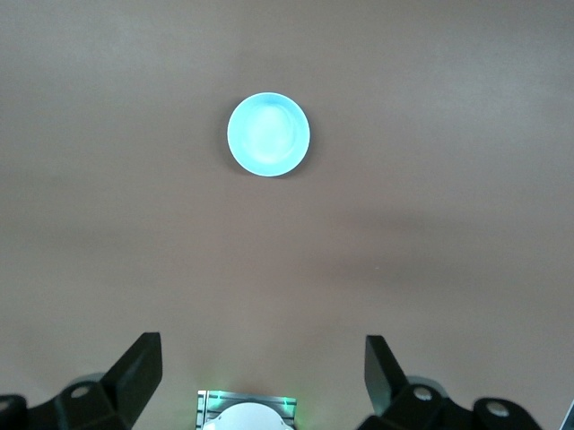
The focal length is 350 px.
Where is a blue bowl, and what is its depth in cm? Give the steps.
Pixel: (267, 129)
Edges: (269, 92), (269, 176)
Apparent size = 176 - 92 = 84 px
Actual size ~ 12.6 cm
Depth = focal length * actual size / apparent size = 350 * 12.6 / 84 = 52.5 cm
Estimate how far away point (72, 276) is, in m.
0.604
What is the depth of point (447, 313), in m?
0.652
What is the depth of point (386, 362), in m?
0.123
